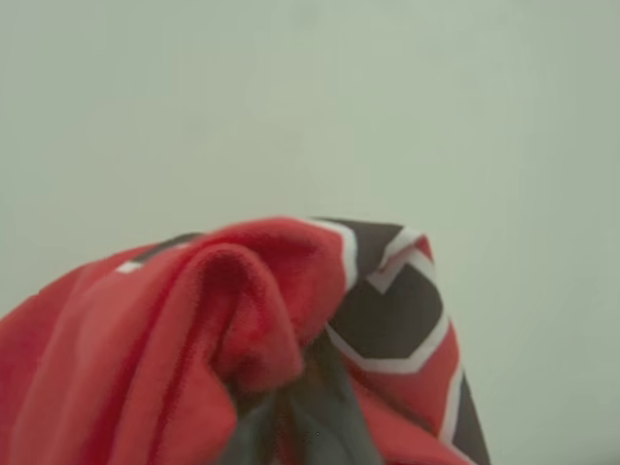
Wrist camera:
Question: Please report the distance between the lens and the point at (601, 52). Answer in mm.
Answer: 614 mm

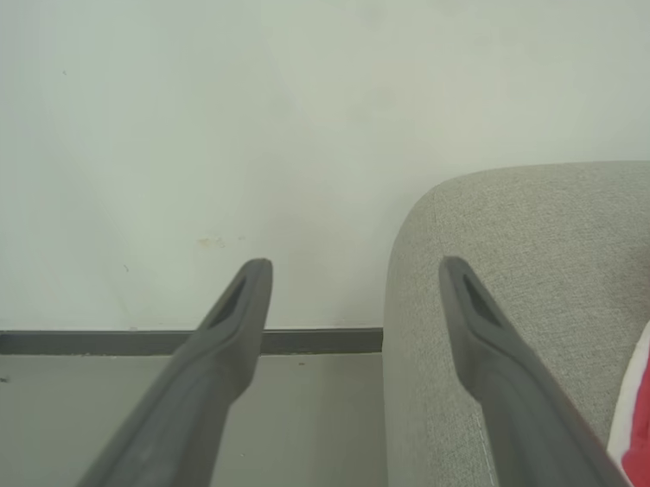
Question: Please report the distance between the lens and the point at (162, 234). Answer in mm.
Answer: 580 mm

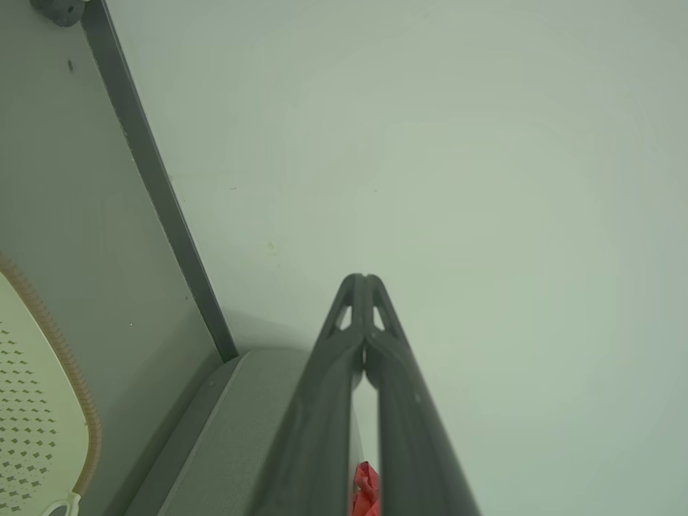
Question: Please report the distance between the lens and the pale wall @ (543, 216). Answer in mm.
Answer: 605 mm

